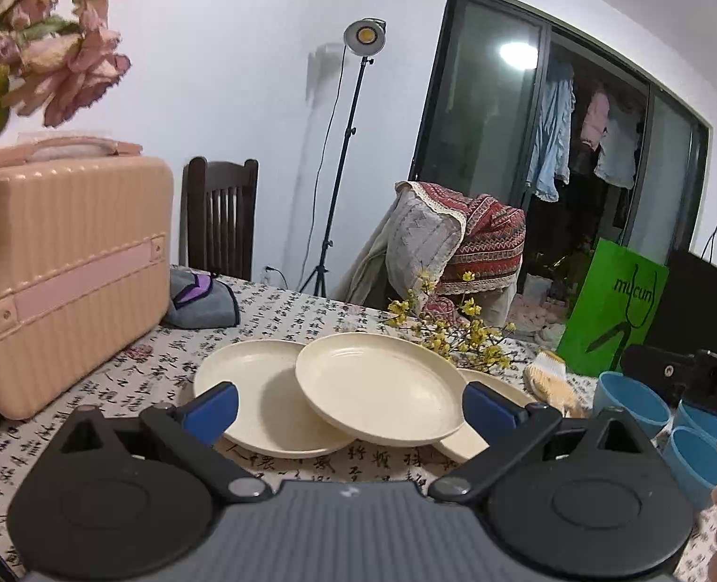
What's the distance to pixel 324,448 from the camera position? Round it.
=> approximately 12 in
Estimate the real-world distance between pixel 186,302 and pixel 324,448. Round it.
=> approximately 13 in
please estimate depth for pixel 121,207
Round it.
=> approximately 12 in
